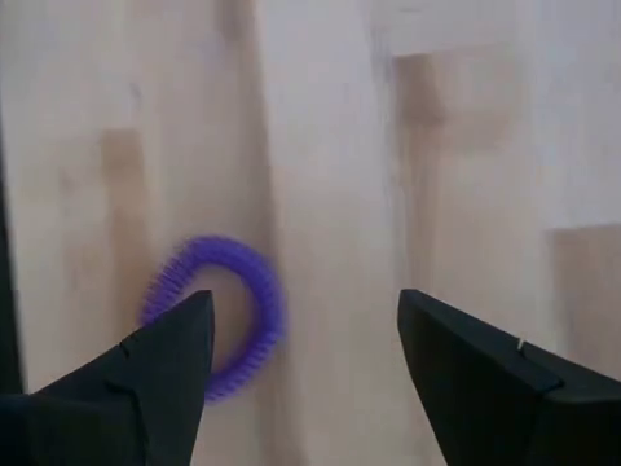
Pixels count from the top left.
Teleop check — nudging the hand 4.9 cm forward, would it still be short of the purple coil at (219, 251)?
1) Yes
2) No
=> 2
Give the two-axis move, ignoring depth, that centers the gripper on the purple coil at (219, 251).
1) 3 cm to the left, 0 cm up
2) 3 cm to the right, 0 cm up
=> 1
